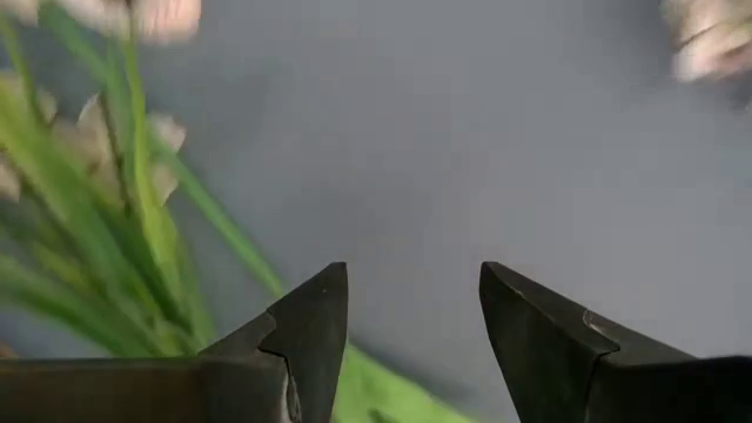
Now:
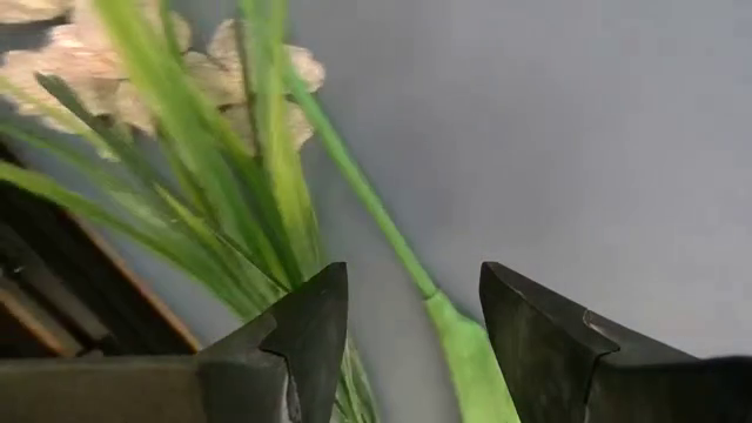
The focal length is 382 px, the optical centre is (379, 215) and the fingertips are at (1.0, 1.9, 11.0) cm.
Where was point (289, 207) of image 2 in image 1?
[160, 245]
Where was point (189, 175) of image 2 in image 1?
[58, 227]
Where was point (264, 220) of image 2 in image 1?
[136, 260]
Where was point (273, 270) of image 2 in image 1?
[147, 305]
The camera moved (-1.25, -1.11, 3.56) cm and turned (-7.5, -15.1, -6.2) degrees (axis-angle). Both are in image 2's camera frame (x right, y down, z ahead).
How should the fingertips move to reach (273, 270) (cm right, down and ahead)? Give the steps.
Match in image 1: (147, 305)
Lens distortion: small
Corrected for the turn = (147, 305) rotated by (7.5, 15.1, 6.2) degrees = (266, 229)
Shift in y = 229 - 270 = -41 px
Pixels from centre = 229 - 215 = 14 px
Depth = (focal length × move down - pixels from centre × move ahead) / shift = (382 × (-1.11) - 14 × 3.56) / (-41) = (-424.02 - 49.84) / (-41) = -473.86 / (-41) = 11.6 cm
Right of the camera = (x - centre x) × depth / focal length = (273 - 379) × 11.6 / 382 = -3.2 cm
Down from the camera = (y - centre y) × depth / focal length = (270 - 215) × 11.6 / 382 = 1.7 cm
From the fingertips = (right, down, depth) - fingertips = (-3.2, 1.7, 11.6) - (1.0, 1.9, 11.0) = (-4.2, -0.2, 0.6) cm
Would the fingertips close on that exact spot? maybe
